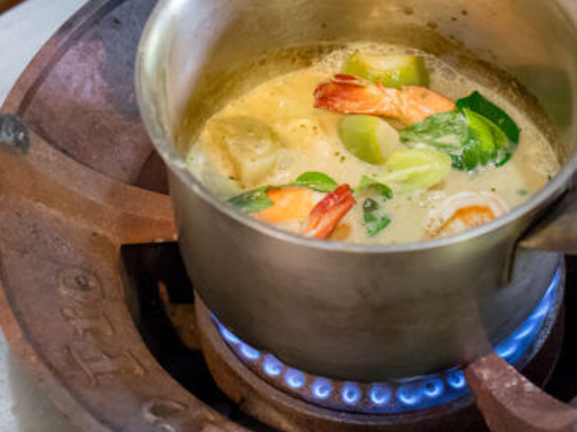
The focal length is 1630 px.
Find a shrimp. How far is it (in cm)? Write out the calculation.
Pixel: (380, 99)
Edges: (315, 93), (453, 107)
Apparent size = √((453 - 315)² + (107 - 93)²) = 139 px
Actual size ≈ 5.4 cm
Depth = focal length × actual size / apparent size = 1630 × 5.4 / 139 = 63.3 cm
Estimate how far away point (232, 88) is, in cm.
63.7
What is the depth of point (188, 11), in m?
0.566
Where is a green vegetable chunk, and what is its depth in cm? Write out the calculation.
Pixel: (388, 68)
Edges: (345, 63), (428, 74)
Apparent size = √((428 - 345)² + (74 - 63)²) = 84 px
Actual size ≈ 3.3 cm
Depth = focal length × actual size / apparent size = 1630 × 3.3 / 84 = 64.0 cm
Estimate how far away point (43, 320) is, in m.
0.551
